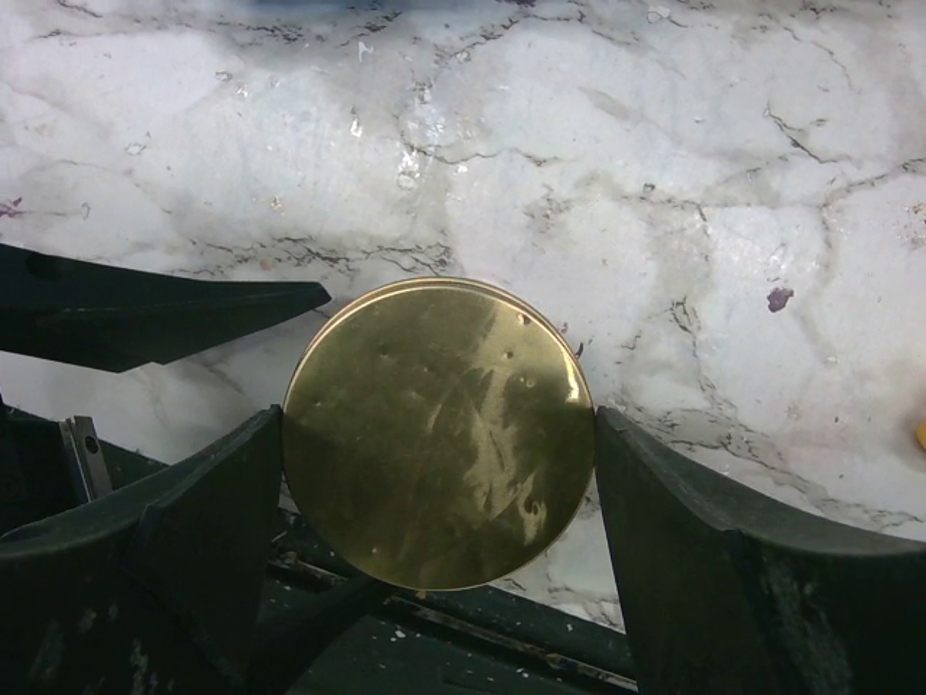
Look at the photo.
How far from the tips of my gripper is the round gold lid?
-> 1.0cm
